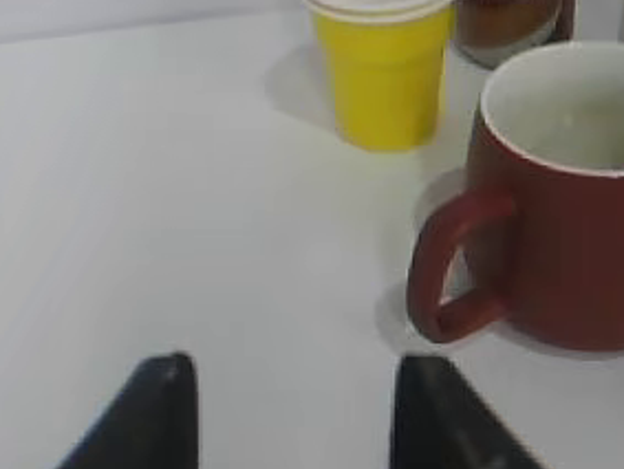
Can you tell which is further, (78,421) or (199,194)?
(199,194)

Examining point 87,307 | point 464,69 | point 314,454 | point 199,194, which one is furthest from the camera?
point 464,69

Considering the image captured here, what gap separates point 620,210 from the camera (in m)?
0.348

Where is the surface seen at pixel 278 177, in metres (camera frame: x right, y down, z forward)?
(-0.015, -0.026, 0.487)

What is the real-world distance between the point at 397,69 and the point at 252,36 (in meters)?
0.145

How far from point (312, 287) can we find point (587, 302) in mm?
110

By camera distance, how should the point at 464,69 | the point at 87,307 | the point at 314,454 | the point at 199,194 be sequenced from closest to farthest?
the point at 314,454 → the point at 87,307 → the point at 199,194 → the point at 464,69

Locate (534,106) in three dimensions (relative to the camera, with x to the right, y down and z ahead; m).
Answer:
(0.083, -0.048, 0.407)

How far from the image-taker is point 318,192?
47.7 cm

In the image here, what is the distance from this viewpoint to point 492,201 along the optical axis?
36.0 cm

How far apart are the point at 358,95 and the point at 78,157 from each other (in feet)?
0.454

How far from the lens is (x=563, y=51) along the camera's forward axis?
398 millimetres

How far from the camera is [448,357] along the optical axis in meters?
0.400

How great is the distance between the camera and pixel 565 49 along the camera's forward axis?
398 millimetres

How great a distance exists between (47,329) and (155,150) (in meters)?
0.118

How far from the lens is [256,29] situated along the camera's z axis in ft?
1.925

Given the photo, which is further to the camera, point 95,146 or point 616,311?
point 95,146

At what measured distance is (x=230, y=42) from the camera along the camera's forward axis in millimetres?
577

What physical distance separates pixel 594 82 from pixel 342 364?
13.9 centimetres

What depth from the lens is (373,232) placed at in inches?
17.88

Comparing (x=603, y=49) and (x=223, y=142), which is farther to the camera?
(x=223, y=142)

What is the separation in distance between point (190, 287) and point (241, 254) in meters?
0.027

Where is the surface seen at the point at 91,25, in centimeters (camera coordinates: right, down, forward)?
(-12.3, -11.7, 59.5)
